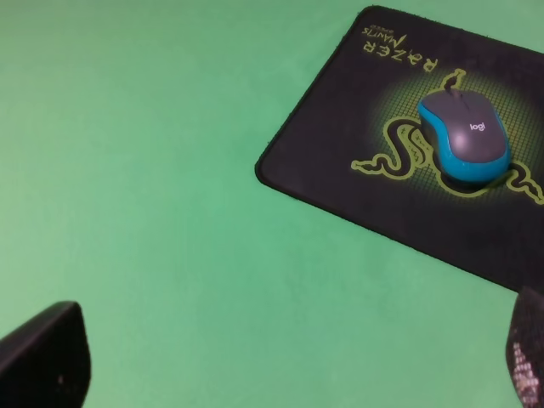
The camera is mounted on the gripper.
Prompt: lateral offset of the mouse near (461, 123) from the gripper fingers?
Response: 14.3 cm to the right to line up with the mouse near (461, 123).

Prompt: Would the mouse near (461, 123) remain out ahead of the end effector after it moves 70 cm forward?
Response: No

